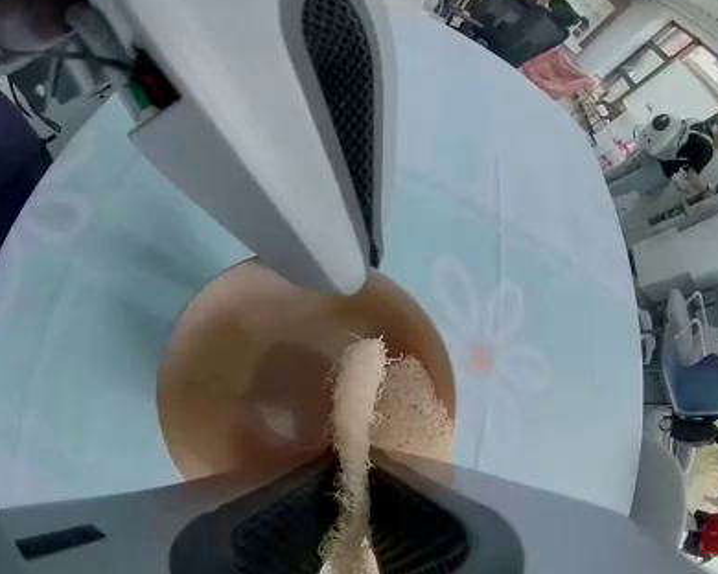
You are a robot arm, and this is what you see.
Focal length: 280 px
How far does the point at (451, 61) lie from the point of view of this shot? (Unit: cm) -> 34.8
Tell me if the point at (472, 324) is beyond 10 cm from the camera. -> Yep.
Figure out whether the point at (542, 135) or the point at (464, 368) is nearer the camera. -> point at (464, 368)
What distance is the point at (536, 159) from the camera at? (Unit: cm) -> 32.6
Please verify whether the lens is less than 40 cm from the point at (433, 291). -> Yep.
